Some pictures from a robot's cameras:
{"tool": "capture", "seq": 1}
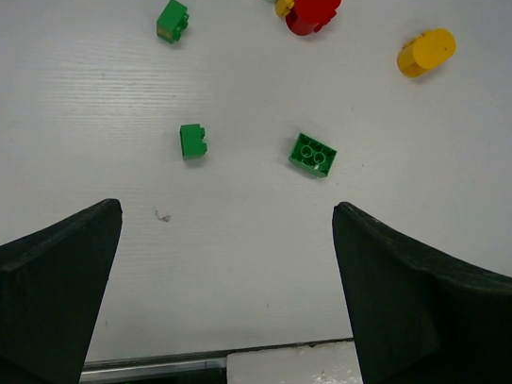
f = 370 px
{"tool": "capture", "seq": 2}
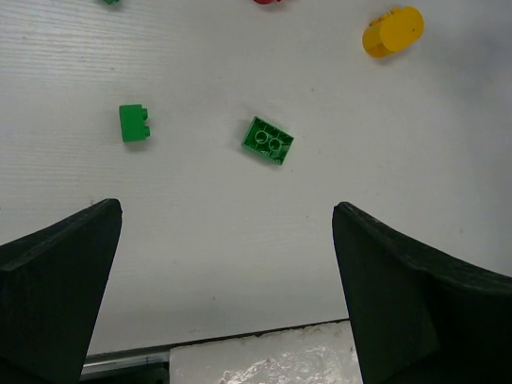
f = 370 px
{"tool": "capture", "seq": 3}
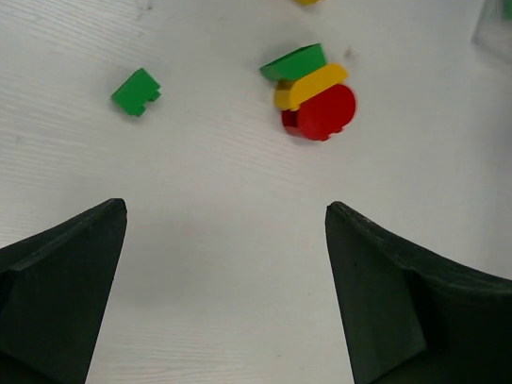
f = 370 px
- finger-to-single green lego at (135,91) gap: 0.15 m
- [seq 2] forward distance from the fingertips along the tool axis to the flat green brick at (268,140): 0.18 m
